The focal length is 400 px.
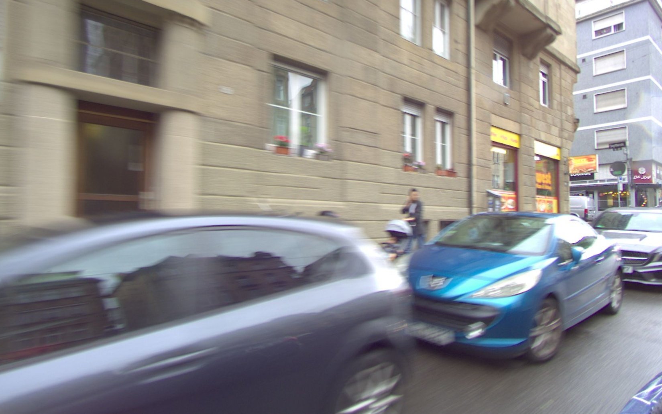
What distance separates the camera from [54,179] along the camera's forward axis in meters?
4.97

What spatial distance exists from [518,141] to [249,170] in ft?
36.0

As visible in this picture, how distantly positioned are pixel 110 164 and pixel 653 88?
115 feet

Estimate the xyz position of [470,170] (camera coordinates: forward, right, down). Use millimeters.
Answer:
(11817, 4119, -1046)

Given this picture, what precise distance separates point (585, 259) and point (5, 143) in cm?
696

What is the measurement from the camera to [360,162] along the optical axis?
8.73 metres

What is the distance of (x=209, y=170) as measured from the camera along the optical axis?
21.1ft

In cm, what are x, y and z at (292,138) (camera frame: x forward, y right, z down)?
(793, -77, -131)

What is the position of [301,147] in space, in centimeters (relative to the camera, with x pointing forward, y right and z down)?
(772, -58, -112)

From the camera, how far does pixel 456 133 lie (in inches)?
452

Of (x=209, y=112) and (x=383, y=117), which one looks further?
(x=383, y=117)

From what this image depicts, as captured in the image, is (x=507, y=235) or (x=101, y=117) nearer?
(x=101, y=117)

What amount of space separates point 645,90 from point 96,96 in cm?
3493

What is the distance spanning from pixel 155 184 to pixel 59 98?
168 centimetres

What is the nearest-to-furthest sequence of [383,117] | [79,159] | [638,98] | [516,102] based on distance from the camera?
[79,159] → [383,117] → [516,102] → [638,98]

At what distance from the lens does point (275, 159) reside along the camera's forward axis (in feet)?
24.1

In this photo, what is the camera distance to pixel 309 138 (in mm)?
8706

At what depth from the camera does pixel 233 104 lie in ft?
22.2

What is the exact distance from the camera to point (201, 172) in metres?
6.36

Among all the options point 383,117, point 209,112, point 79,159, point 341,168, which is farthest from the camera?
point 383,117

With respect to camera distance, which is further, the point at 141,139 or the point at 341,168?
the point at 341,168

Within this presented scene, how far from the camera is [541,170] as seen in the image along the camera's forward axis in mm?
15696

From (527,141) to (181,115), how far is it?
12.5 m
